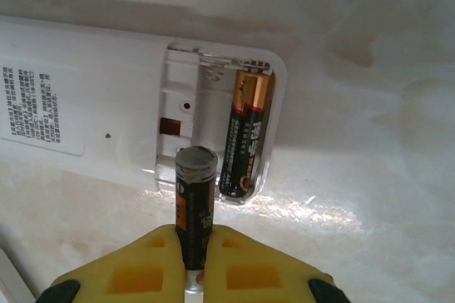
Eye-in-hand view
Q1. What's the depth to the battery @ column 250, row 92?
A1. It's 0.097m away.

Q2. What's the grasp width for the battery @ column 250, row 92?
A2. It measures about 0.010m.

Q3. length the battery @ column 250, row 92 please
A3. Somewhere around 0.042m.

